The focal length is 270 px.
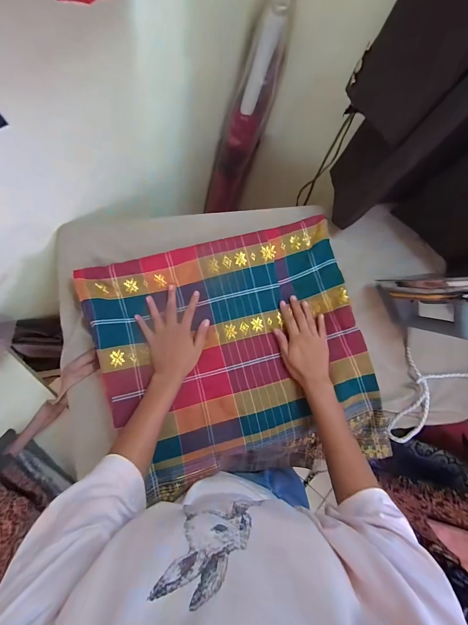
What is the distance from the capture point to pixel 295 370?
1.563 feet

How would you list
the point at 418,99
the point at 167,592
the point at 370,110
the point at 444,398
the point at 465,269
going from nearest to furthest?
the point at 167,592, the point at 418,99, the point at 370,110, the point at 465,269, the point at 444,398

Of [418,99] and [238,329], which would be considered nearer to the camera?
[418,99]

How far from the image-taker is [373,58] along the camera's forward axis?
13.77 inches

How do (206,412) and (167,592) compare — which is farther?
(206,412)

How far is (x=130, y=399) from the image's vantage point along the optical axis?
0.441 meters

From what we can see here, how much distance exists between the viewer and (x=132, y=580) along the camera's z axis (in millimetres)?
213

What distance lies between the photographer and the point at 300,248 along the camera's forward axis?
1.728 ft

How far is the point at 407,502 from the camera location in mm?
602

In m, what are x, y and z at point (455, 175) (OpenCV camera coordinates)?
(0.354, -0.218, 0.434)

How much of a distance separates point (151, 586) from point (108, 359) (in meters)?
0.305

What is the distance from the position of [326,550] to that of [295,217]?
1.768ft

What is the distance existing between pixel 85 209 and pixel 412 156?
23.02 inches

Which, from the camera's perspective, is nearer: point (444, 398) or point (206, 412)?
point (206, 412)

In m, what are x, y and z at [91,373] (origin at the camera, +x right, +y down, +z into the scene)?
(-0.248, 0.106, 0.475)

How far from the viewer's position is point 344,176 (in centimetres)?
50.6

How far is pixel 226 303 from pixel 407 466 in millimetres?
632

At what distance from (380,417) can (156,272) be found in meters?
0.480

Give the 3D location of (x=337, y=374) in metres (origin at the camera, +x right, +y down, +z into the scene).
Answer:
(0.189, 0.113, 0.495)

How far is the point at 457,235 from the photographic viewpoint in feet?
1.525

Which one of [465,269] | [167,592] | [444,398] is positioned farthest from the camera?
[444,398]

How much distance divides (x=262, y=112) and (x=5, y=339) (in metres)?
0.730

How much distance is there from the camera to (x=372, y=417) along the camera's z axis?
48.6 cm
